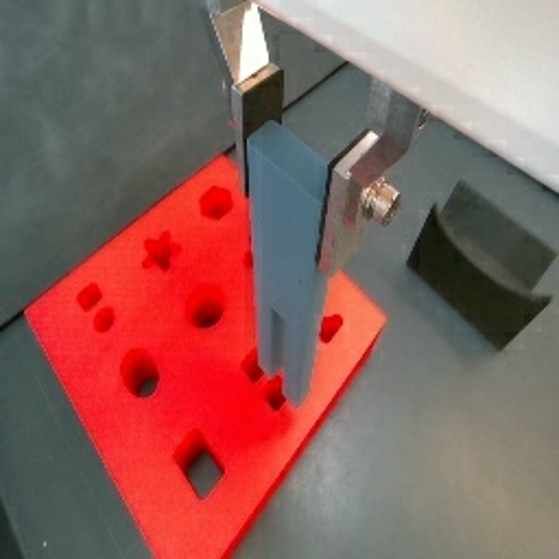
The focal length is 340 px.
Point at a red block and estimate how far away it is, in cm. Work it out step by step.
Pixel: (149, 341)
Edges: (89, 259), (294, 458)
Size in pixels = √((294 - 89)² + (458 - 259)²) = 286 px
Real size ≈ 23.3 cm
Depth = focal length × real size / size in pixels = 340 × 23.3 / 286 = 27.7 cm
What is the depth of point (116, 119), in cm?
38.4
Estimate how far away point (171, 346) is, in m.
0.291
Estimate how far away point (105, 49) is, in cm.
37.1
